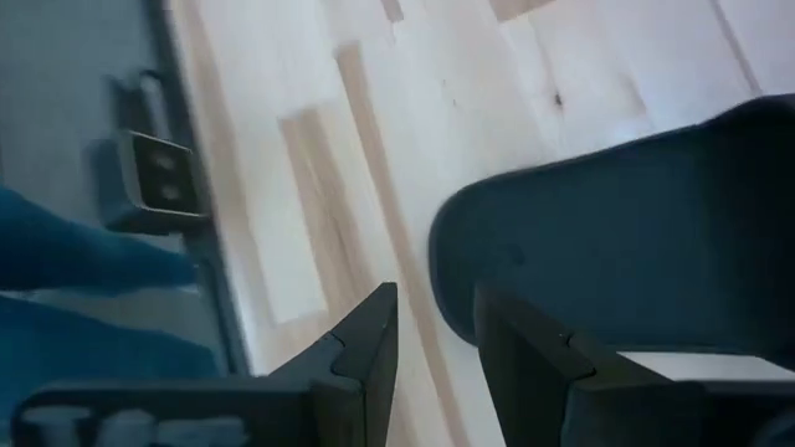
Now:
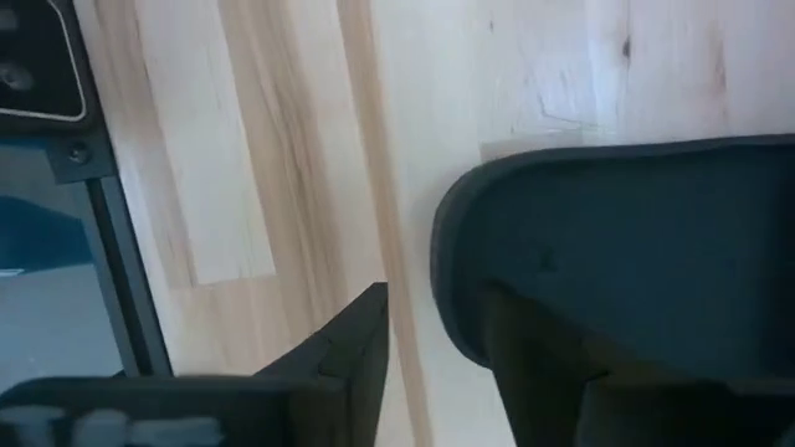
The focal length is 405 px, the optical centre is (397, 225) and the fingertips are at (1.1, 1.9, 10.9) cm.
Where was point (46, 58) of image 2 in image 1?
[184, 181]
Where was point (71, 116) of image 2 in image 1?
[197, 214]
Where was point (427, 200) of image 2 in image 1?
[426, 231]
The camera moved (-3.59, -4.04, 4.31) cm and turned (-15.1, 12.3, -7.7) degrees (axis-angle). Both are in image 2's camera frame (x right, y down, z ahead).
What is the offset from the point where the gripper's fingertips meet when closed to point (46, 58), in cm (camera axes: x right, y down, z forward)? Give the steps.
In image 1: (184, 181)
Lens distortion: small
With the camera's turn undone = (184, 181) rotated by (15.1, -12.3, 7.7) degrees = (49, 6)
Parallax in y = 6 - 58 = -52 px
Pixels from centre = 6 - 225 = -219 px
Depth = (focal length · move down - pixels from centre · move ahead) / parallax = (405 · (-4.04) - (-219) · 4.31) / (-52) = (-1636.2 - (-943.89)) / (-52) = -692.31 / (-52) = 13.3 cm
Right of the camera ≈ -11.7 cm
Down from the camera ≈ -5.6 cm
Offset = (right, down, depth) - fingertips = (-11.7, -5.6, 13.3) - (1.1, 1.9, 10.9) = (-12.8, -7.5, 2.4) cm
If I closed now, would that point be between the fingertips? no
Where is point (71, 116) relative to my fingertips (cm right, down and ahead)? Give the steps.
In image 1: (197, 214)
Lens distortion: small
With the camera's turn undone = (197, 214) rotated by (15.1, -12.3, 7.7) degrees = (70, 53)
Parallax in y = 53 - 116 = -63 px
Pixels from centre = 53 - 225 = -172 px
Depth = (focal length · move down - pixels from centre · move ahead) / parallax = (405 · (-4.04) - (-172) · 4.31) / (-63) = (-1636.2 - (-741.32)) / (-63) = -894.88 / (-63) = 14.2 cm
Right of the camera ≈ -11.6 cm
Down from the camera ≈ -3.9 cm
Offset = (right, down, depth) - fingertips = (-11.6, -3.9, 14.2) - (1.1, 1.9, 10.9) = (-12.7, -5.8, 3.3) cm
If I closed now, would that point be between the fingertips? no
